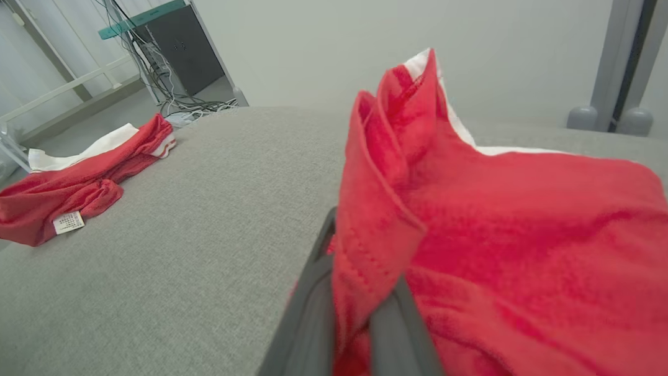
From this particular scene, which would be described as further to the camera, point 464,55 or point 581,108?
point 464,55

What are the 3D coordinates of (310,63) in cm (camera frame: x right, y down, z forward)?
(-5.9, -31.0, 76.8)

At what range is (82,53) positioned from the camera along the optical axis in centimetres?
243.3

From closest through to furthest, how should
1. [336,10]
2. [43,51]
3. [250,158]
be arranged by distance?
1. [250,158]
2. [336,10]
3. [43,51]

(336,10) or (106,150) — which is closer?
(106,150)

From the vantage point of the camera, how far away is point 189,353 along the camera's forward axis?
6.87 inches

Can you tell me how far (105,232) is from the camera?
1.029 feet

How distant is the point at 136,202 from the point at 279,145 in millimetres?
166

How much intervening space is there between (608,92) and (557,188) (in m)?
0.455

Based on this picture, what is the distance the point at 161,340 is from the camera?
0.187 meters

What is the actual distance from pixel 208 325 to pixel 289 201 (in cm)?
11.1

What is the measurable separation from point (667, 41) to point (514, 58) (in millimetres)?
188

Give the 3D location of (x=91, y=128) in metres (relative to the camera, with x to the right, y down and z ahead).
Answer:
(-1.706, -0.420, 2.223)

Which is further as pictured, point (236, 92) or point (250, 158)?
point (236, 92)

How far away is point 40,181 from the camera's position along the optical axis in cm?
34.0

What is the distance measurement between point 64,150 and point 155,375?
2461 millimetres

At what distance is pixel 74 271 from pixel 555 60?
648 millimetres

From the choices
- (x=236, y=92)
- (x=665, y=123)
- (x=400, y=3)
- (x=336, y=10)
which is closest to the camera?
(x=665, y=123)

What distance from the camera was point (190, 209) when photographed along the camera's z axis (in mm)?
294

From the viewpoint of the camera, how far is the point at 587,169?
132mm

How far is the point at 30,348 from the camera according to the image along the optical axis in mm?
223

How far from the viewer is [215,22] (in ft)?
2.956

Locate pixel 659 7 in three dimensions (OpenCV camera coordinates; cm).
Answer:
(40.4, -22.6, 33.3)
